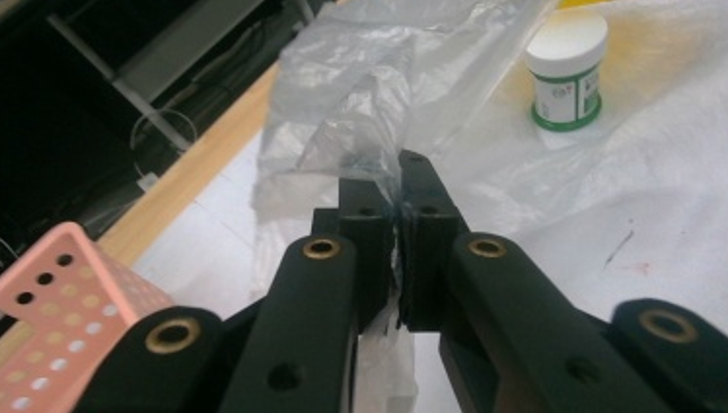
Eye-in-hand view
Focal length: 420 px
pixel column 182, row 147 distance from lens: 156.2 cm
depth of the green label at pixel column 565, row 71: 22.0 cm
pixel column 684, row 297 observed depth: 18.2 cm
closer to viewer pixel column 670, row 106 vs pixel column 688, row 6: pixel column 670, row 106
